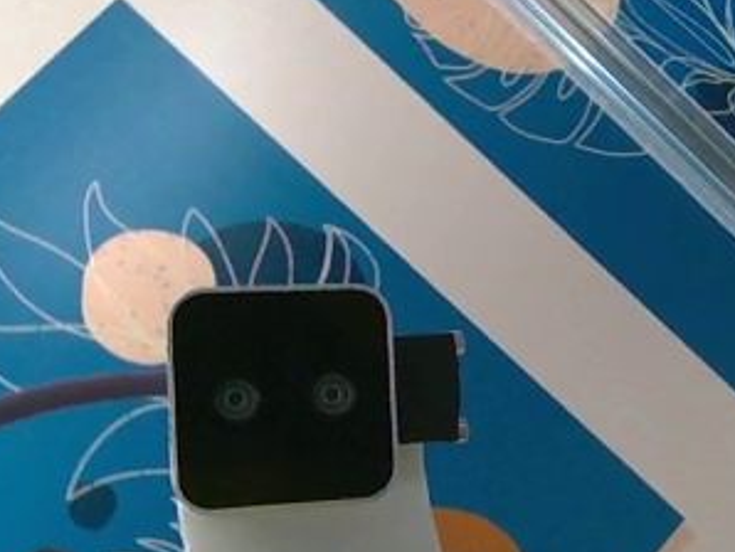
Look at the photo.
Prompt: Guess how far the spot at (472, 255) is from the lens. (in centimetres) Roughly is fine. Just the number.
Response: 78

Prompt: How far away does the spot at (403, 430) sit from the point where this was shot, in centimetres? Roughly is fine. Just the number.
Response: 19

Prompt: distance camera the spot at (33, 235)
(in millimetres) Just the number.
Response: 768

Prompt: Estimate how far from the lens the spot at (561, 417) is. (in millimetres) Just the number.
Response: 761

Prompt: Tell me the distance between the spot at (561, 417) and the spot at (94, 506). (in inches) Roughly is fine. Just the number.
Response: 14

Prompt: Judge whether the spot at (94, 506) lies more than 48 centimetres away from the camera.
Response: yes

